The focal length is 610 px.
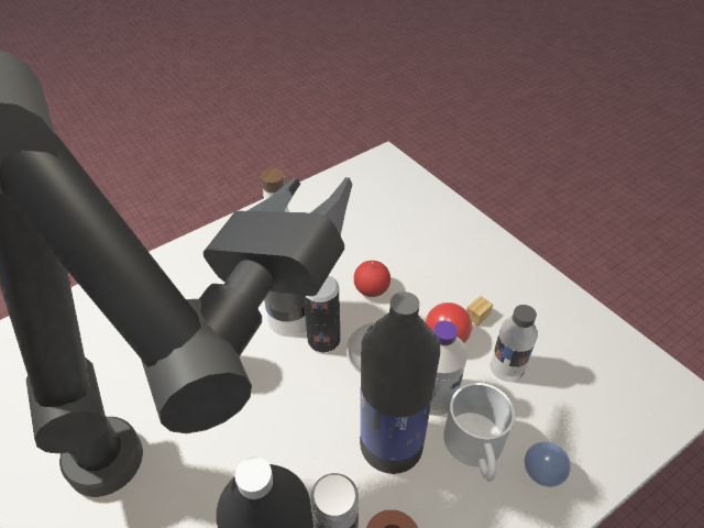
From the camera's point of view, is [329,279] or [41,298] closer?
[41,298]

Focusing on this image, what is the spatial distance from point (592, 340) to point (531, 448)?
25.0 centimetres

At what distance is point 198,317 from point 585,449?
59.5cm

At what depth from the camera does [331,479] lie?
0.678m

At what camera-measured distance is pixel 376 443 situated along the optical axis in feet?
2.530

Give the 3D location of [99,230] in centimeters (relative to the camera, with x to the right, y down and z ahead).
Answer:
(-19.9, -2.6, 46.7)

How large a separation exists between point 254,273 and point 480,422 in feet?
1.513

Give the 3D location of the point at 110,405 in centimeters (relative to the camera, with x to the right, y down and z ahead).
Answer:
(-36.1, 21.2, 88.9)

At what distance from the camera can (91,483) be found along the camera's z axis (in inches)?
30.40

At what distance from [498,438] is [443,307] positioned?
221 millimetres

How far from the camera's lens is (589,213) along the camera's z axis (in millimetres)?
2445

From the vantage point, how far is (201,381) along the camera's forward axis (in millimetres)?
477

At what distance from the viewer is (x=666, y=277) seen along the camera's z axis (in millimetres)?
2217

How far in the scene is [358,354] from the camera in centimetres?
94.2

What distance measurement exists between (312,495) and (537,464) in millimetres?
301

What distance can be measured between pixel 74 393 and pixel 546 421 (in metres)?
0.627

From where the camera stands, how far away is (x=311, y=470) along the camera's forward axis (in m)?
0.823

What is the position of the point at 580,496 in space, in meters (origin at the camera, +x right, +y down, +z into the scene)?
(0.295, 0.301, 0.803)

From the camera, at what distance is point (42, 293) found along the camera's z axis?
1.814 ft
